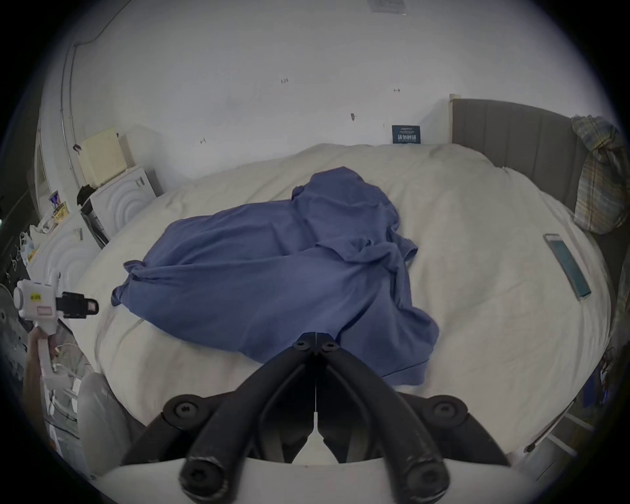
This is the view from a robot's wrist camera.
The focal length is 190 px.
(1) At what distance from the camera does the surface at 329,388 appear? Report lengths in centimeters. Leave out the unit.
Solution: 7.3
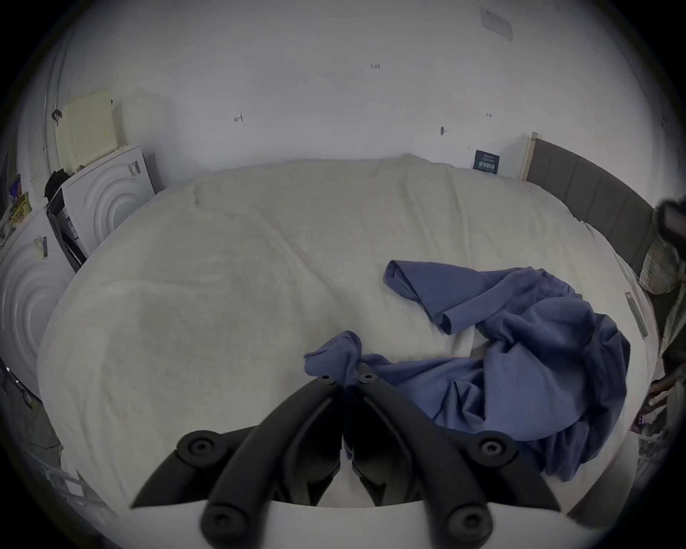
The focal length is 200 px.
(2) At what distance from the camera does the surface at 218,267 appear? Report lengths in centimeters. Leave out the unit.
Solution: 26.7
